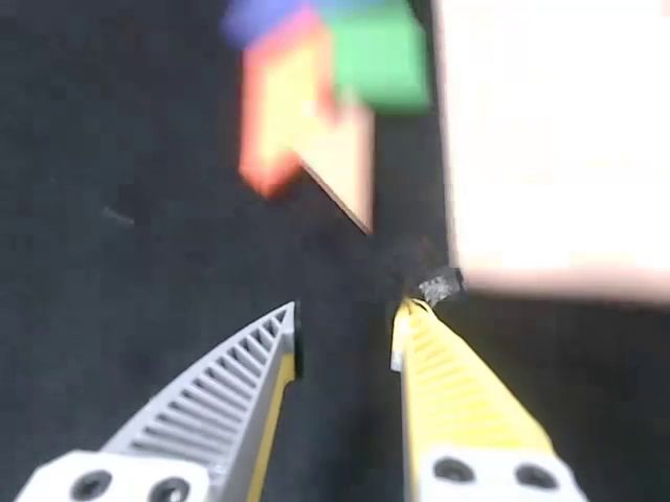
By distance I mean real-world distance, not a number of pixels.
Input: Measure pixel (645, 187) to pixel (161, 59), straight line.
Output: Roughly 20.0 cm in a straight line.
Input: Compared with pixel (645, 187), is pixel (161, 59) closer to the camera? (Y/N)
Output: N
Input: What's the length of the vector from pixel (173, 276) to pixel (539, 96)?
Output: I'd say 15.8 cm.
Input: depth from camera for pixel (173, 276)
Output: 17.8 cm or so.
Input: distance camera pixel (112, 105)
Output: It's about 20.3 cm away.
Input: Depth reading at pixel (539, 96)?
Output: Roughly 18.8 cm from the viewpoint.
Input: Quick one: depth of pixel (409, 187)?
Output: Depth: 18.3 cm.
